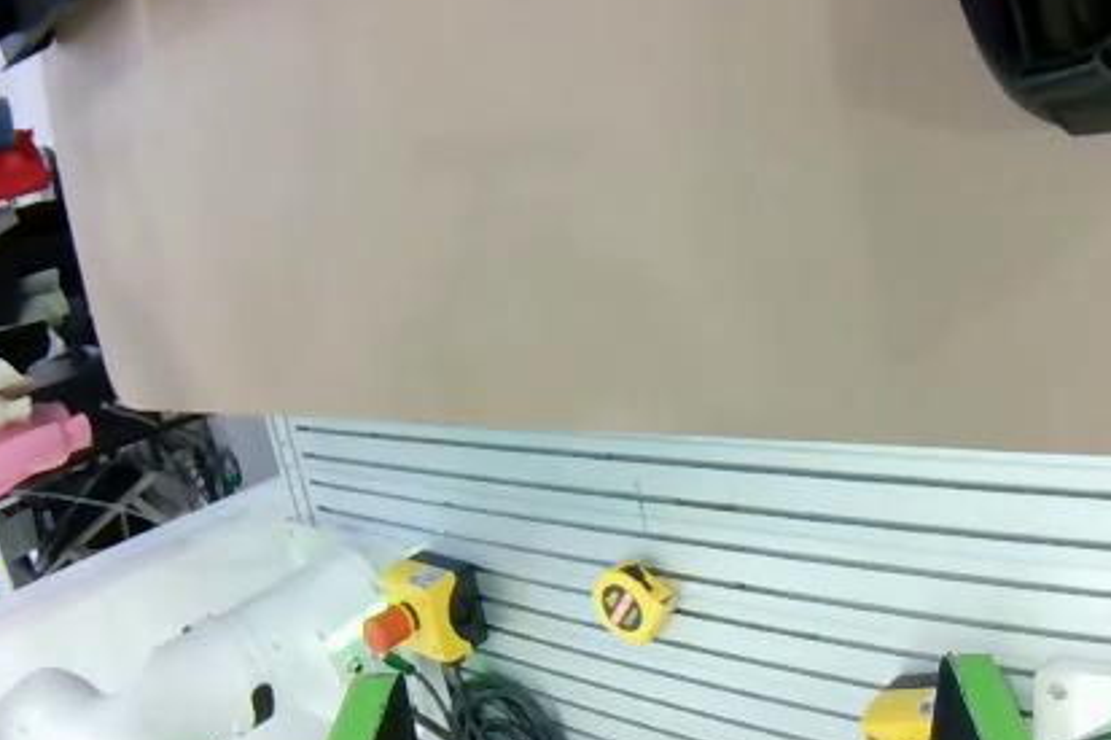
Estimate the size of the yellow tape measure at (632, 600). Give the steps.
True size ~ 5.5 cm
Edges: (606, 574), (657, 625)
Size in pixels = sqrt((657 - 606)**2 + (625 - 574)**2) = 72 px
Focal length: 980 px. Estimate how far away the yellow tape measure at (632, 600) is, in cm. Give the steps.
Depth = focal length * true size / size in pixels = 980 * 5.5 / 72 = 74.9 cm
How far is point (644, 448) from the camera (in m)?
0.692
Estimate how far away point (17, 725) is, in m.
0.686
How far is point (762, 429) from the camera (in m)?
0.449
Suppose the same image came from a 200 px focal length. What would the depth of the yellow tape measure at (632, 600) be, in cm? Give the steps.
Depth = focal length * true size / size in pixels = 200 * 5.5 / 72 = 15.3 cm
